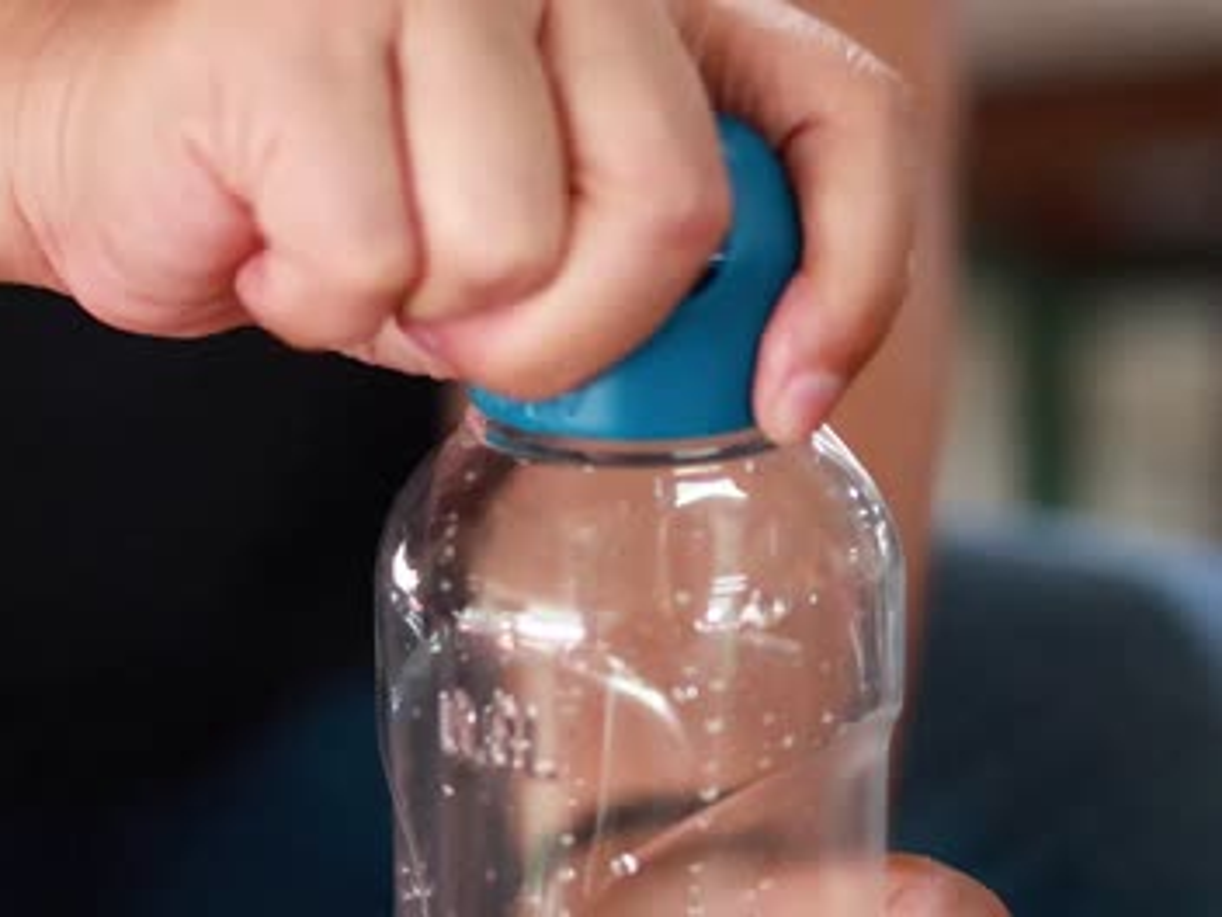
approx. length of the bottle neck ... 4.6 cm
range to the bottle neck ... 52.2 cm
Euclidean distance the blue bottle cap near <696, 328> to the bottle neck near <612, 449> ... 3.9 cm
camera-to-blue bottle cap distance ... 48.8 cm
